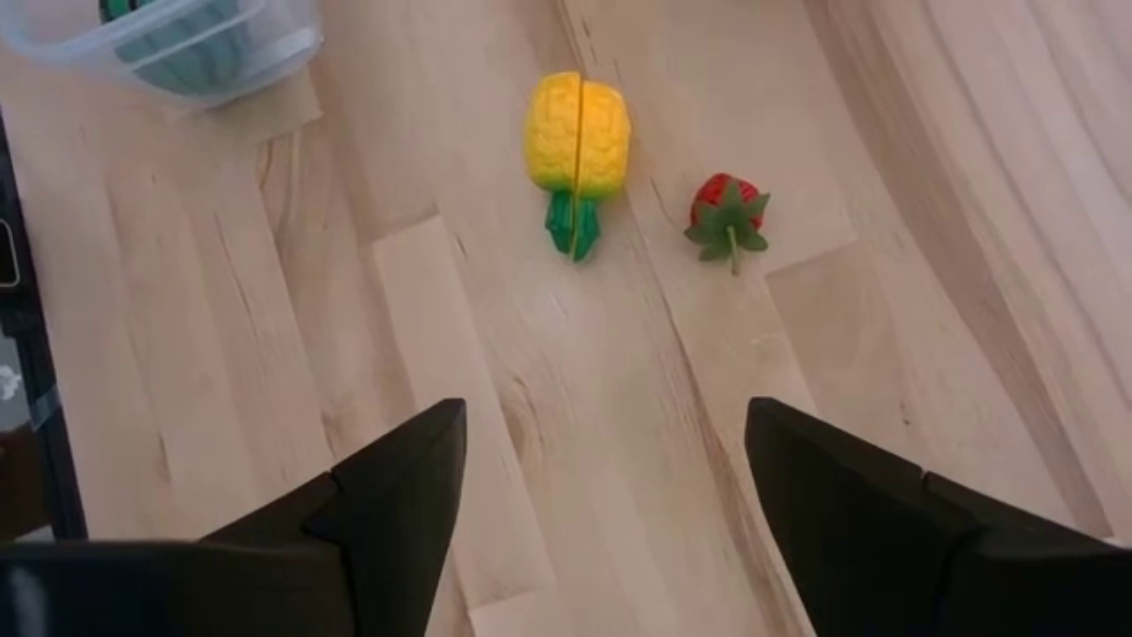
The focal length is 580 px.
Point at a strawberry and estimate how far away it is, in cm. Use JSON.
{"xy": [726, 213], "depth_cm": 24.6}
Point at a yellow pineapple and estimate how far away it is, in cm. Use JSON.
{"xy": [579, 142], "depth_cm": 24.5}
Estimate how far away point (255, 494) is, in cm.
29.4
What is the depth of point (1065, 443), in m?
0.243
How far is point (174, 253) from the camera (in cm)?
31.7
